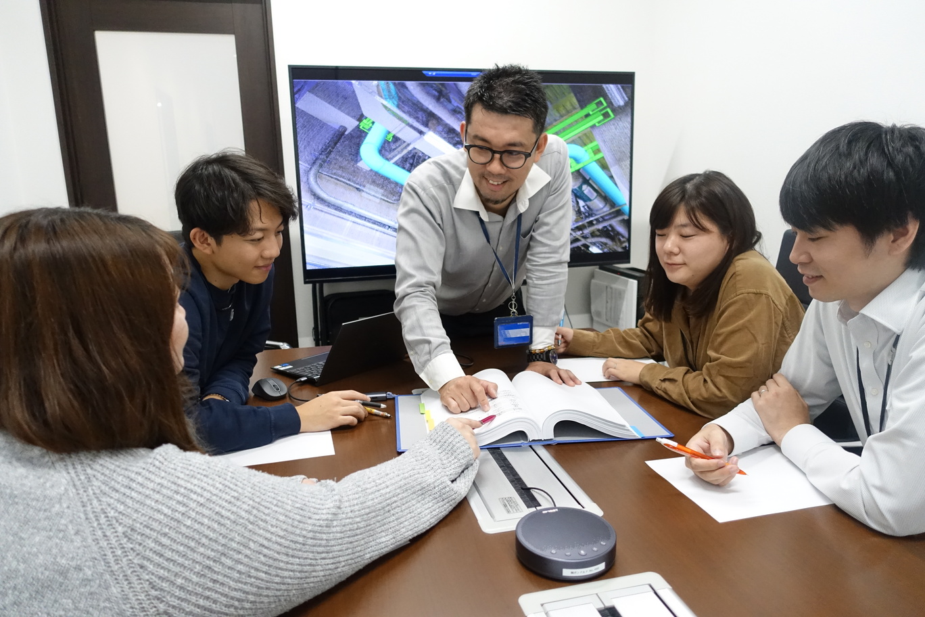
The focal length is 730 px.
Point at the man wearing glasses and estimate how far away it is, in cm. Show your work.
Pixel: (487, 237)
Edge pixels: (454, 412), (517, 67)
Size in the image = √((517 - 454)² + (412 - 67)²) = 351 px
Physical size ≈ 76.1 cm
Depth = focal length × physical size / size in the image = 730 × 76.1 / 351 = 158.3 cm
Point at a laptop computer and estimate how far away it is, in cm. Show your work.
Pixel: (351, 350)
Edge pixels: (276, 372), (401, 330)
Size in the image = √((401 - 276)² + (372 - 330)²) = 132 px
Physical size ≈ 27.5 cm
Depth = focal length × physical size / size in the image = 730 × 27.5 / 132 = 152.1 cm
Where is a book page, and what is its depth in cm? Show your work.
Pixel: (568, 405)
Edge pixels: (513, 385), (636, 436)
Size in the image = √((636 - 513)² + (436 - 385)²) = 133 px
Physical size ≈ 22.6 cm
Depth = focal length × physical size / size in the image = 730 × 22.6 / 133 = 124.0 cm
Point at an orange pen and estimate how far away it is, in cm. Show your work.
Pixel: (688, 451)
Edge pixels: (655, 438), (748, 473)
Size in the image = √((748 - 655)² + (473 - 438)²) = 99 px
Physical size ≈ 14.5 cm
Depth = focal length × physical size / size in the image = 730 × 14.5 / 99 = 106.9 cm
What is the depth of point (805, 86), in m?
2.179
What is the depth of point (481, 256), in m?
1.687
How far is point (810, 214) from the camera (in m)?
1.037
